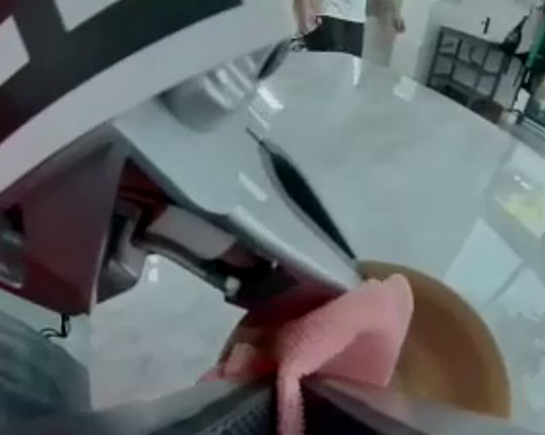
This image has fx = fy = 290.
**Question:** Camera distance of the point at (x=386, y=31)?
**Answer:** About 3.36 m

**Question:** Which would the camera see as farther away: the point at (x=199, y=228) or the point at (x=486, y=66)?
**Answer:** The point at (x=486, y=66)

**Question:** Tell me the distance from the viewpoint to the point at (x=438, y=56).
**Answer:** About 3.05 m

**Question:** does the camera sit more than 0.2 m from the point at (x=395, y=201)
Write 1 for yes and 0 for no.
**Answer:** 1

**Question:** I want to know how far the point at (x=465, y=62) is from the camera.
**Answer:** About 2.67 m

